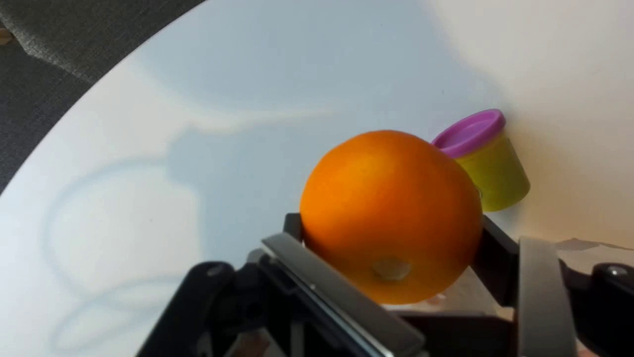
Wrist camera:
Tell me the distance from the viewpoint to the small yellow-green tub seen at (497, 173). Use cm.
Around 23.3 cm

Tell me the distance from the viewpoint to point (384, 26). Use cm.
Around 26.7 cm

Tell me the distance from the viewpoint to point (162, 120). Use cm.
Around 27.3 cm

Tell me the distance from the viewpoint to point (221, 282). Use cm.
Around 10.2 cm

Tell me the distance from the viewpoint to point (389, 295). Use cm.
Around 14.2 cm

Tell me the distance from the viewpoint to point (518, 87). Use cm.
Around 27.0 cm

